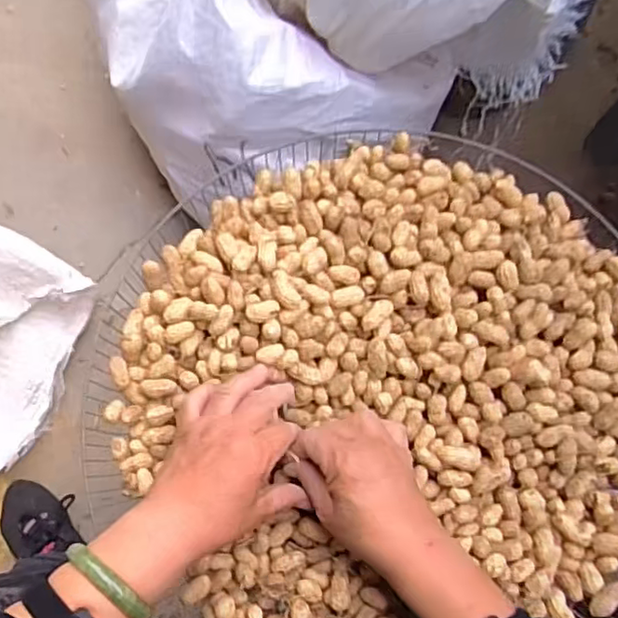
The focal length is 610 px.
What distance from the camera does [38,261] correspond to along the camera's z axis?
832 millimetres

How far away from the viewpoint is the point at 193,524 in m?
0.386

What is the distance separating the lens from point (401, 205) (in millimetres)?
570

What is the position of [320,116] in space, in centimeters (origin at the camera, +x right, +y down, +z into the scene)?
(0.7, -20.3, 74.9)

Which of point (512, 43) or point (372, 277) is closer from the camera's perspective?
point (372, 277)

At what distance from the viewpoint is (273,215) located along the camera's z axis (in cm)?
56.3

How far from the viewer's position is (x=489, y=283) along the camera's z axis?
54.4 centimetres

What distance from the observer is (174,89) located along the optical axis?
748mm

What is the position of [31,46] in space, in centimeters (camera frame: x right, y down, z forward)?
(-44.9, -40.5, 104.3)

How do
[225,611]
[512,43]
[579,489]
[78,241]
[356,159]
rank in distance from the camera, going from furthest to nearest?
[78,241]
[512,43]
[356,159]
[579,489]
[225,611]

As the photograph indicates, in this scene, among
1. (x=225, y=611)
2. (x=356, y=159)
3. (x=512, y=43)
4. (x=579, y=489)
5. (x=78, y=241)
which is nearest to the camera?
(x=225, y=611)

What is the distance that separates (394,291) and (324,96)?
0.296 meters

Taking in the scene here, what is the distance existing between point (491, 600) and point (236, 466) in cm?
19.7

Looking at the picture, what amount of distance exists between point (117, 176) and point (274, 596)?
0.773 metres

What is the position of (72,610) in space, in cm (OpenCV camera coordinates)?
(-14.7, 18.5, 33.6)

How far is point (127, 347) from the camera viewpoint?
49.6 cm

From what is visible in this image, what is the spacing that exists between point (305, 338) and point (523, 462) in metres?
0.210

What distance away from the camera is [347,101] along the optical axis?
0.754 meters

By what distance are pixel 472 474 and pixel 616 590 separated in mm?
139

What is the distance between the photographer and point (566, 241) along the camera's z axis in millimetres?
568

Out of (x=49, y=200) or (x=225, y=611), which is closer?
(x=225, y=611)

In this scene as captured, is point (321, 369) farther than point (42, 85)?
No

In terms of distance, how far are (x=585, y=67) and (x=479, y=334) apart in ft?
2.752
